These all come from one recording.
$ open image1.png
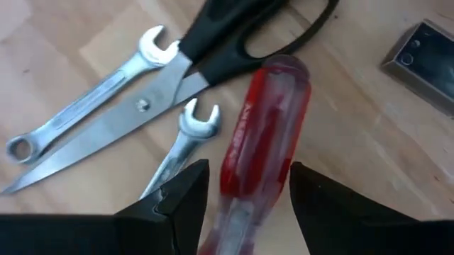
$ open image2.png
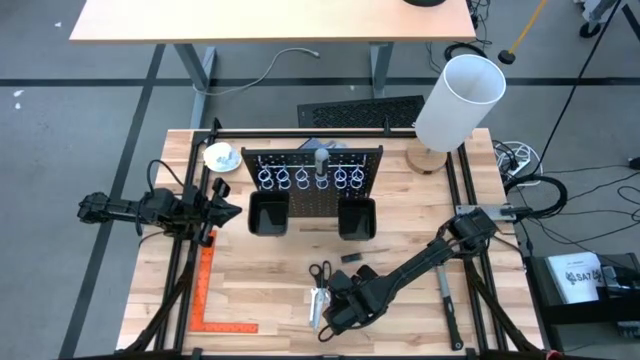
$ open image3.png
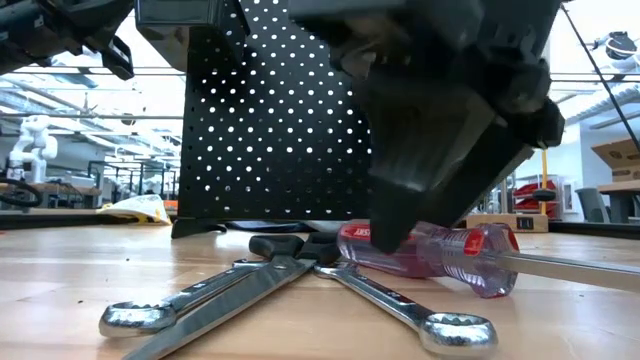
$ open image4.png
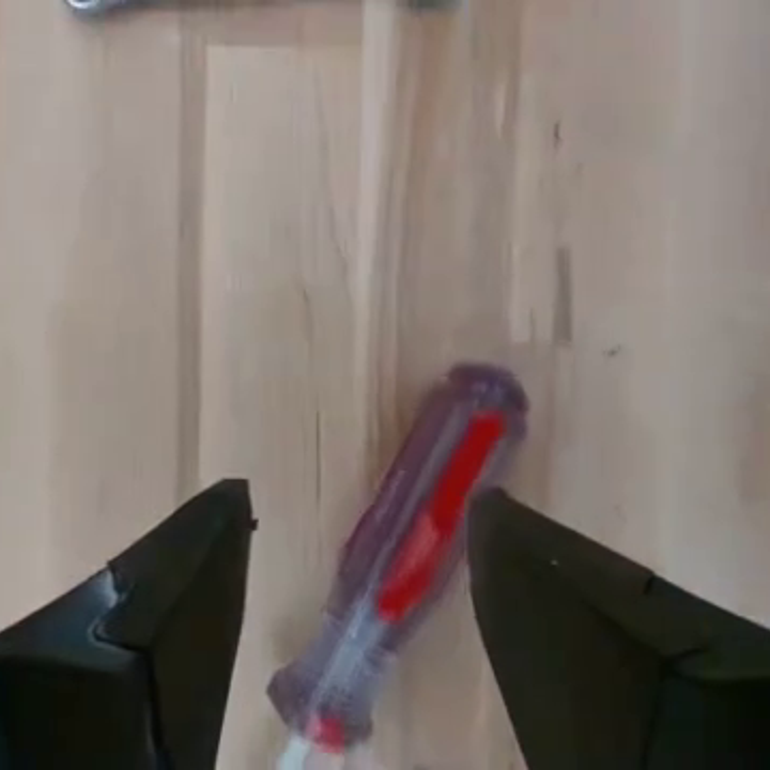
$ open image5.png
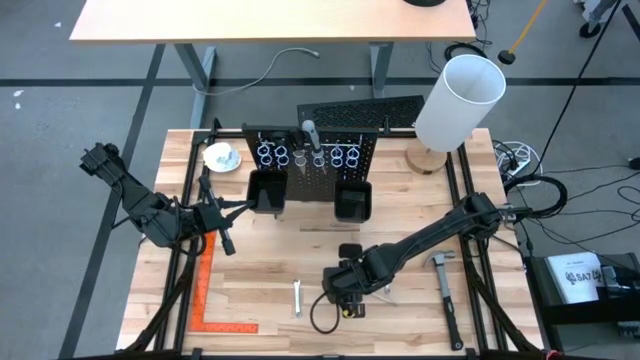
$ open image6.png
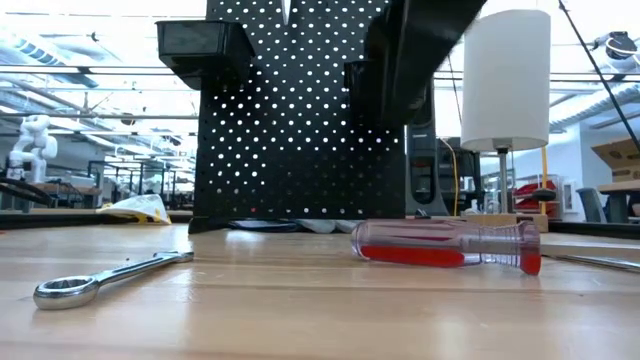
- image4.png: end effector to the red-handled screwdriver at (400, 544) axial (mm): 61
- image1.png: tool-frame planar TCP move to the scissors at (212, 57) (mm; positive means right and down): [-19, -48]
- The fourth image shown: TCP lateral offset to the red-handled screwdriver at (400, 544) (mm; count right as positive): +17
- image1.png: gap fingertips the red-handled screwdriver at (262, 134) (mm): 20
